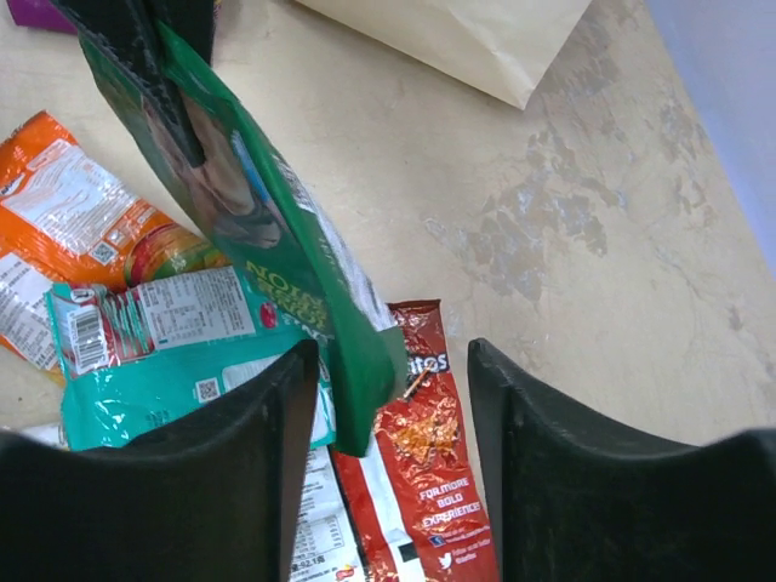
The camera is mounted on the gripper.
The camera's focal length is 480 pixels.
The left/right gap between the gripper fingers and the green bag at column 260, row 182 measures 34mm to the left.
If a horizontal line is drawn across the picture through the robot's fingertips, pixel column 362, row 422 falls below it.
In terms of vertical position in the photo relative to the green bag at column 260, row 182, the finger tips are further down.
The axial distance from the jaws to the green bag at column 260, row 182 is 19mm.
